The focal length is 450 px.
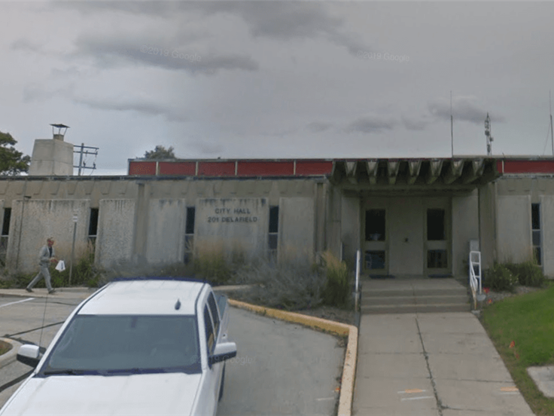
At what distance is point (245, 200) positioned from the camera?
49.9 ft

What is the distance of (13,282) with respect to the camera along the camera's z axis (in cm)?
1516

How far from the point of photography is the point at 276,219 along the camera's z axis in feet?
49.4

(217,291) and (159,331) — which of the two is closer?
(159,331)

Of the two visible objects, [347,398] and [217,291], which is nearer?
[347,398]

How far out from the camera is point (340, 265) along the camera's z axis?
34.7ft

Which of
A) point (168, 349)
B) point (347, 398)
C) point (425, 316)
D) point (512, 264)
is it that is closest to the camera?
point (168, 349)

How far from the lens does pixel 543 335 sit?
7.30 m

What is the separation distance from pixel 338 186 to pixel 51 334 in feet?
25.1

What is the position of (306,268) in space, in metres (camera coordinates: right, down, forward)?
(0.79, 1.59, 11.68)

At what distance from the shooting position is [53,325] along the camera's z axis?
978cm

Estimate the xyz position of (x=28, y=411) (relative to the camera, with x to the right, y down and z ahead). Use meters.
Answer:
(-1.91, 1.57, 3.64)

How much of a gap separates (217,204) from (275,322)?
6.49 metres

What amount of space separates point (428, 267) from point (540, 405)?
27.1 ft

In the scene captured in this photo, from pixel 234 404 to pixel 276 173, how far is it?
21.1 m

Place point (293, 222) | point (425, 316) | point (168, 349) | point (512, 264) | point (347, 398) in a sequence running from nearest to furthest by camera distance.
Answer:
point (168, 349) → point (347, 398) → point (425, 316) → point (512, 264) → point (293, 222)

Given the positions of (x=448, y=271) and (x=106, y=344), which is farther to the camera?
(x=448, y=271)

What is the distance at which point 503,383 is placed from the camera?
6.16 meters

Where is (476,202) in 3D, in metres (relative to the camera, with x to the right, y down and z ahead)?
(6.20, -0.18, 13.44)

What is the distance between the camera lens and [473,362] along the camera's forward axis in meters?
7.04

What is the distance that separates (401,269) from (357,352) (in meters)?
6.42

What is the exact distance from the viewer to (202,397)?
12.8 ft

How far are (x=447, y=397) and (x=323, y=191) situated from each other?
938cm
